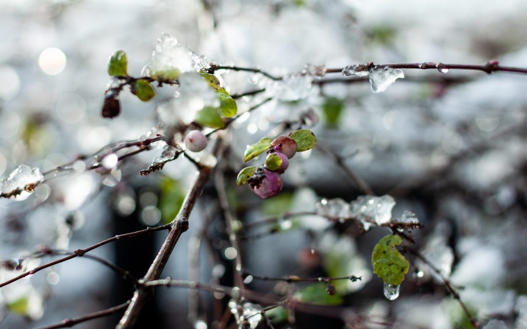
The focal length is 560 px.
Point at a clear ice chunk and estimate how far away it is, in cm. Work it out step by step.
Location: (383, 77)
Endpoints: (369, 83), (402, 70)
Apparent size = √((402 - 369)² + (83 - 70)²) = 35 px
Actual size ≈ 1.1 cm
Depth = focal length · actual size / apparent size = 560 · 1.1 / 35 = 17.6 cm
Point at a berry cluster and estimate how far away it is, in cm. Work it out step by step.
Location: (273, 168)
Endpoints: (258, 196), (289, 137)
Apparent size = √((289 - 258)² + (196 - 137)²) = 67 px
Actual size ≈ 1.9 cm
Depth = focal length · actual size / apparent size = 560 · 1.9 / 67 = 15.9 cm
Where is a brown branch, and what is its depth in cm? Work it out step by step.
Location: (165, 250)
Endpoints: (124, 328), (208, 168)
Apparent size = √((208 - 124)² + (328 - 168)²) = 181 px
Actual size ≈ 5.3 cm
Depth = focal length · actual size / apparent size = 560 · 5.3 / 181 = 16.4 cm
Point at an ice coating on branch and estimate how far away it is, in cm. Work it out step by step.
Location: (172, 59)
Endpoints: (150, 60), (206, 59)
Apparent size = √((206 - 150)² + (60 - 59)²) = 56 px
Actual size ≈ 1.7 cm
Depth = focal length · actual size / apparent size = 560 · 1.7 / 56 = 17.0 cm
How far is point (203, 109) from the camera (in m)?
0.15
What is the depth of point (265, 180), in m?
0.16
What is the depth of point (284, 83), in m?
0.20
